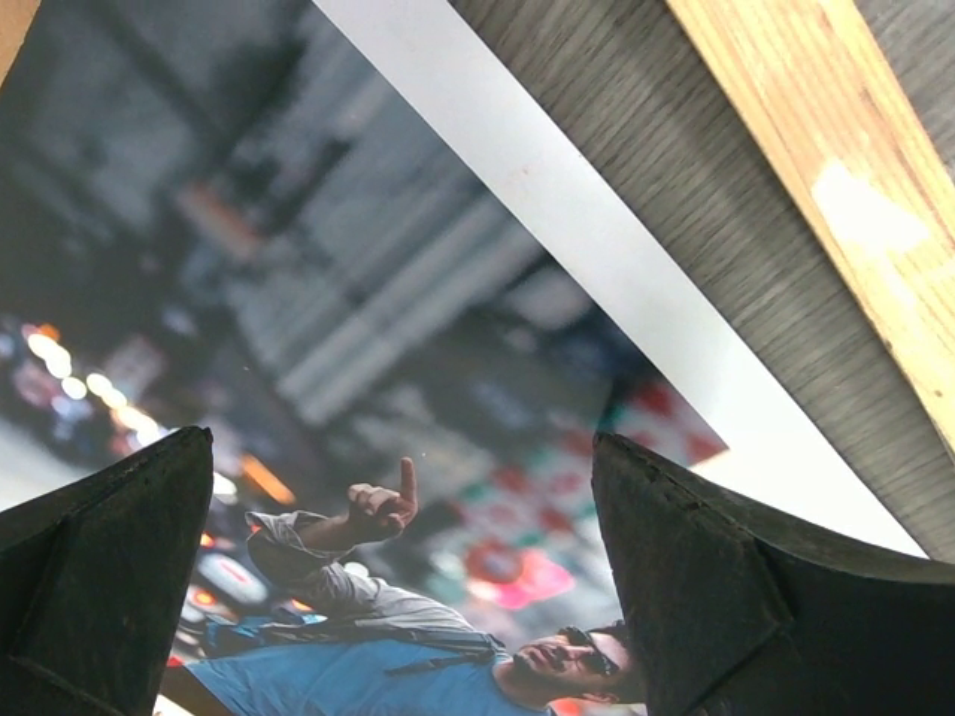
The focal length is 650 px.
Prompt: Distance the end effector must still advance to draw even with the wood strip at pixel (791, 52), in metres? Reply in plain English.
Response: Along the gripper's pointing direction, the wood strip at pixel (791, 52) lies ahead of the fingertips by 0.021 m.

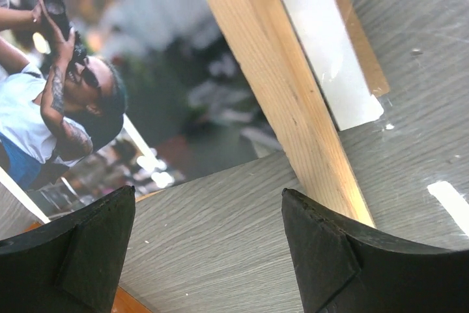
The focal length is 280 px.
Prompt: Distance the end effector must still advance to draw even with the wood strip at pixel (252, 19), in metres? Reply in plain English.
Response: Along the gripper's pointing direction, the wood strip at pixel (252, 19) lies ahead of the fingertips by 0.028 m.

